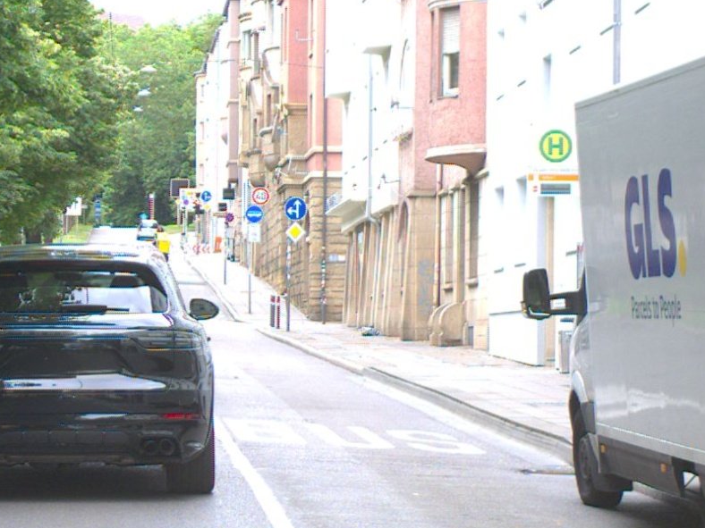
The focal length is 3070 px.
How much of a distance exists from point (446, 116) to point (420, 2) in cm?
446

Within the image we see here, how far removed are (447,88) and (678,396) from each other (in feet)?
160

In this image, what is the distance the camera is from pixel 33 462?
62.3 feet

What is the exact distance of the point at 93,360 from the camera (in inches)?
748

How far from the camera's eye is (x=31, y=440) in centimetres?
1900

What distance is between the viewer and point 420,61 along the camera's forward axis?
6992cm

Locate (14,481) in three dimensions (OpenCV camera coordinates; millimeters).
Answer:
(-2176, 1401, 19675)

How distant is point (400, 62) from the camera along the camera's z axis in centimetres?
7440

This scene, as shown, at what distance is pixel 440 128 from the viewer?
66622 millimetres

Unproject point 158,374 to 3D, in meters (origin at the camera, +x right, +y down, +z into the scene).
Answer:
(-1.20, 0.69, 19.02)

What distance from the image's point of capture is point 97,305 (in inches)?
759

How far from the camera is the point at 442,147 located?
66.6 metres

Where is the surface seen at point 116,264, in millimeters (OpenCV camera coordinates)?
(-1499, 1, 19482)

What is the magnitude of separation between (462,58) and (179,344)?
41647mm

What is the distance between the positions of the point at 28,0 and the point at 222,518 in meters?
23.8

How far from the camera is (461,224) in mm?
66255
